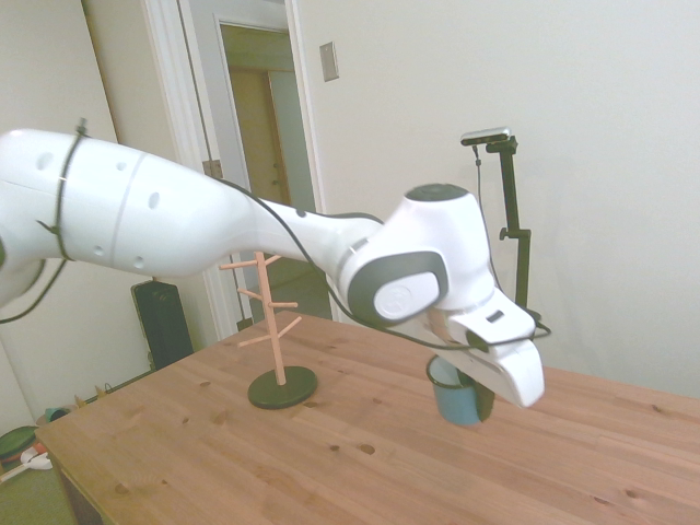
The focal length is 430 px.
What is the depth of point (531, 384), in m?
0.47
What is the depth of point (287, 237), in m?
0.51
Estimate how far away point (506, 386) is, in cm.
49.1
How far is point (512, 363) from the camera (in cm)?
46.2
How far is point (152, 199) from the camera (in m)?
0.35
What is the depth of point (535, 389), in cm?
47.8
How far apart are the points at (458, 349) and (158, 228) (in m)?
0.38
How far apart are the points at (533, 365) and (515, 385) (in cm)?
2.9
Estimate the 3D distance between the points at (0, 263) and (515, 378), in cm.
47.4
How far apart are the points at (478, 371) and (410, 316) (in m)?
0.15
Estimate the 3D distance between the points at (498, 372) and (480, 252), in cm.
14.3
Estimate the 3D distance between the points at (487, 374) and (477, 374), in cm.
2.1
